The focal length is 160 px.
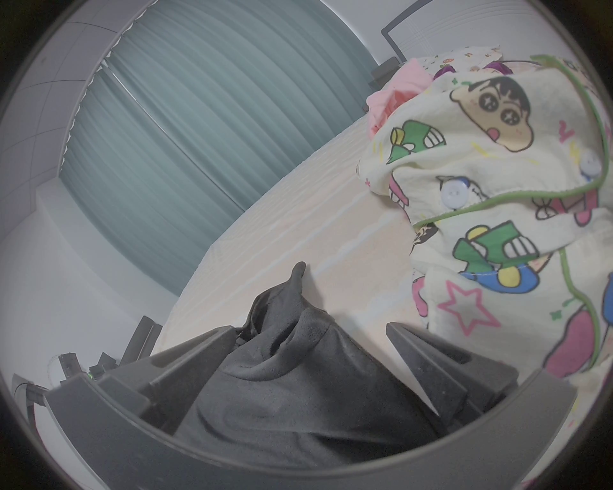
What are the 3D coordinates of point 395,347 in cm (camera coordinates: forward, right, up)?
(7.7, 5.0, -5.7)

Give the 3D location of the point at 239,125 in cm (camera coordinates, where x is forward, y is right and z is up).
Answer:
(104.3, -51.1, 91.6)

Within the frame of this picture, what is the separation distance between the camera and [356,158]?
1.162 ft

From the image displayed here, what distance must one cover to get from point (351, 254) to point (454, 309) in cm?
11.7

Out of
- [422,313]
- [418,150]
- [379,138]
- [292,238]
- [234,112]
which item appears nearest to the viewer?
[422,313]

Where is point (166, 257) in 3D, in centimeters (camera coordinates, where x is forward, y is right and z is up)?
(156.5, -161.3, -13.8)

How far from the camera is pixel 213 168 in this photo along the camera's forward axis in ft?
3.866

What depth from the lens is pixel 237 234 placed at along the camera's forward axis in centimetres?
69.6

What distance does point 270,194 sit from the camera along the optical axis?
83.5 centimetres

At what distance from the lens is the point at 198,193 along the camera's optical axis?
1264mm

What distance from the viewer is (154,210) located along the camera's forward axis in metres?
1.266

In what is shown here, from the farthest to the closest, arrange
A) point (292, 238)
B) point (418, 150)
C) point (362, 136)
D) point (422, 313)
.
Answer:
point (362, 136) → point (292, 238) → point (418, 150) → point (422, 313)

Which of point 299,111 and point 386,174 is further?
point 299,111

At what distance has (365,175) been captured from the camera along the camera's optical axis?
5.62 inches

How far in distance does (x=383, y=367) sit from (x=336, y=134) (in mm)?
1478

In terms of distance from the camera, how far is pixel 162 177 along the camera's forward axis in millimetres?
1126

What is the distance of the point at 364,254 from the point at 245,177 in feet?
4.487

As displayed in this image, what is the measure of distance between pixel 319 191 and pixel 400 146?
0.825 ft

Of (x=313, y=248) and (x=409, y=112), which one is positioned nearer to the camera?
(x=409, y=112)

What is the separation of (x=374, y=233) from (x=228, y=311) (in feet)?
0.843

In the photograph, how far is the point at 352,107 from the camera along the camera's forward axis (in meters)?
1.078

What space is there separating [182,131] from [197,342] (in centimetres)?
161.6

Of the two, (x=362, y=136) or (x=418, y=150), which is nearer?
(x=418, y=150)
